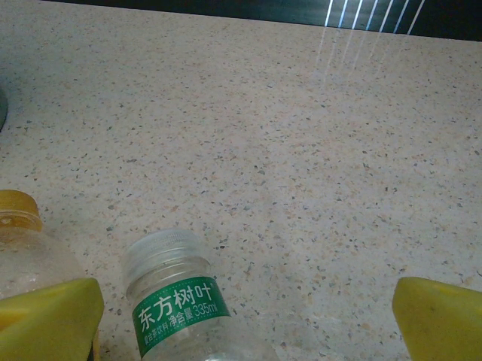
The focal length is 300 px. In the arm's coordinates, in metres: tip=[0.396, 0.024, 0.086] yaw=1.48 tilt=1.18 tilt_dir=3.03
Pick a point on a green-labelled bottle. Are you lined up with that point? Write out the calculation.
Green-labelled bottle: at (177, 301)
Where the gripper would land, going straight down: (241, 323)
Gap right in the picture ≈ -0.026 m
Gap up in the picture ≈ 0.007 m
Picture right, in the arm's axes = (cos(yaw), sin(yaw)) = (cos(1.48), sin(1.48)) = (0.091, 0.996)
Picture up, in the arm's axes = (-sin(yaw), cos(yaw)) = (-0.996, 0.091)
Move = gap right · picture right + gap up · picture up = -0.026 · (0.091, 0.996) + 0.007 · (-0.996, 0.091) = (-0.009, -0.025) m
New position = tip + move = (0.396, 0.024) + (-0.009, -0.025) = (0.387, -0.001) m
Distance to move = √((-0.009)² + (-0.025)²) = 0.027 m
Lined up (within 0.02 m)? 0.027 ≥ 0.02, so no
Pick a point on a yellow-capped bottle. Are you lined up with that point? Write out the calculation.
Yellow-capped bottle: at (22, 248)
Where the gripper would land, going straight down: (241, 323)
Gap right in the picture ≈ -0.098 m
Gap up in the picture ≈ 0.028 m
Picture right, in the arm's axes = (cos(yaw), sin(yaw)) = (cos(1.48), sin(1.48)) = (0.091, 0.996)
Picture up, in the arm's axes = (-sin(yaw), cos(yaw)) = (-0.996, 0.091)
Move = gap right · picture right + gap up · picture up = -0.098 · (0.091, 0.996) + 0.028 · (-0.996, 0.091) = (-0.037, -0.095) m
New position = tip + move = (0.396, 0.024) + (-0.037, -0.095) = (0.359, -0.071) m
Distance to move = √((-0.037)² + (-0.095)²) = 0.102 m
Lined up (within 0.02 m)? 0.102 ≥ 0.02, so no
